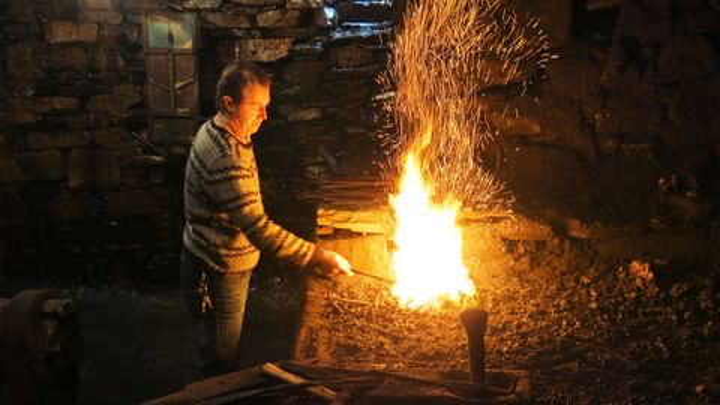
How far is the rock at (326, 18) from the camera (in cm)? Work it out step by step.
Endpoints: (312, 17), (337, 17)
True size ≈ 26.0 cm
Apparent size = 337 − 312 = 25 px
Focal length ≈ 640 px
Distance = focal length × true size ÷ apparent size = 640 × 26.0 ÷ 25 = 665.6 cm
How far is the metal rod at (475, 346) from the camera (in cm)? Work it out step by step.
Endpoints: (474, 307), (474, 384)
True size ≈ 38.2 cm
Apparent size = 384 − 307 = 77 px
Distance = focal length × true size ÷ apparent size = 640 × 38.2 ÷ 77 = 317.5 cm
